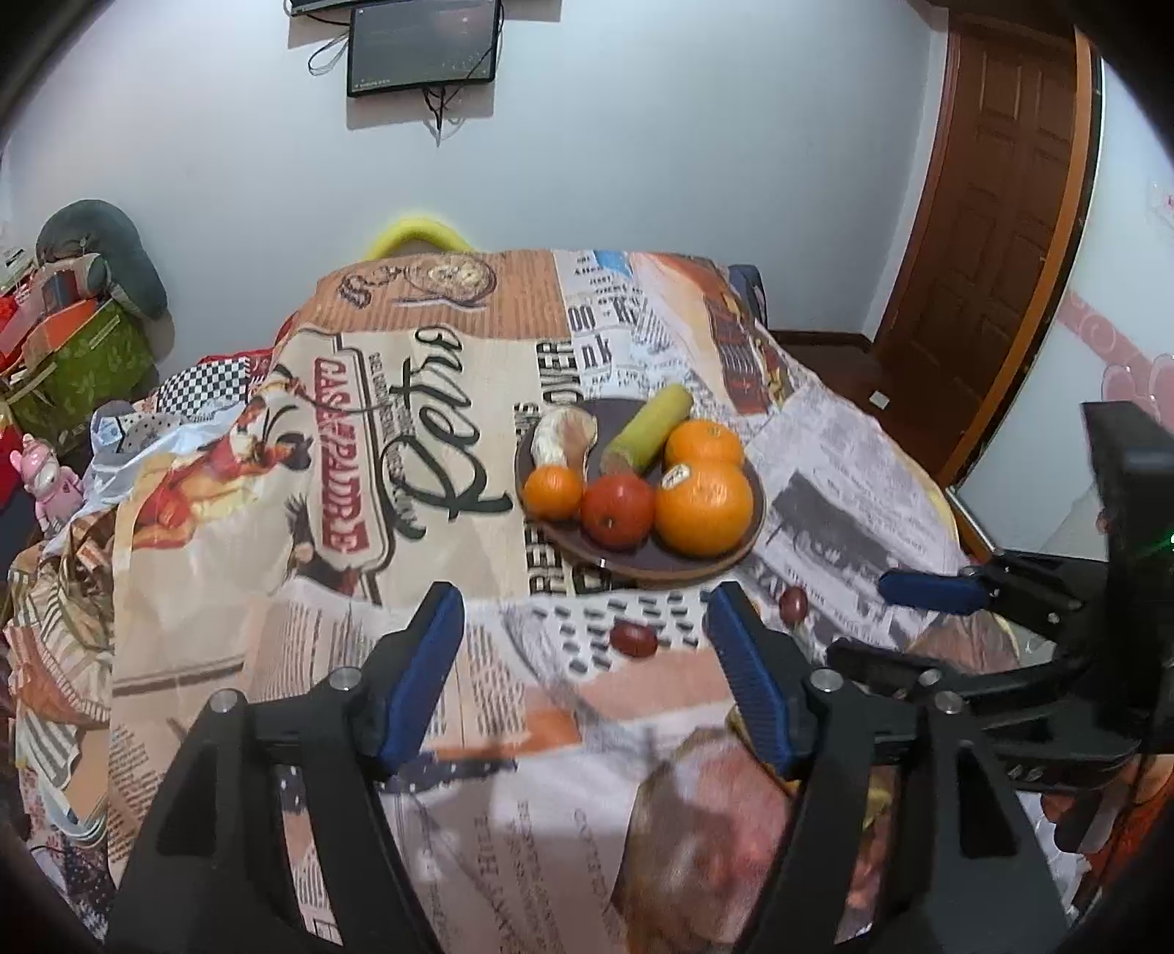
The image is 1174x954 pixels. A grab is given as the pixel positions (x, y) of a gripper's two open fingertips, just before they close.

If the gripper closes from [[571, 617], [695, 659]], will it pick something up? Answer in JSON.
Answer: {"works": true}

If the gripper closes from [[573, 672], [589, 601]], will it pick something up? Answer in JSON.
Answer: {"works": false, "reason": "misses"}

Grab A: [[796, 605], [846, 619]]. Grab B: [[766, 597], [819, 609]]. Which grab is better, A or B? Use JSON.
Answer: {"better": "B", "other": "finger_hits_object"}

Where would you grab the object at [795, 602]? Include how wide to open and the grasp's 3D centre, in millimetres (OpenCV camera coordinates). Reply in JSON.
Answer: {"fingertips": [[778, 585], [809, 626]], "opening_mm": 38, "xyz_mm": [141, 91, 277]}

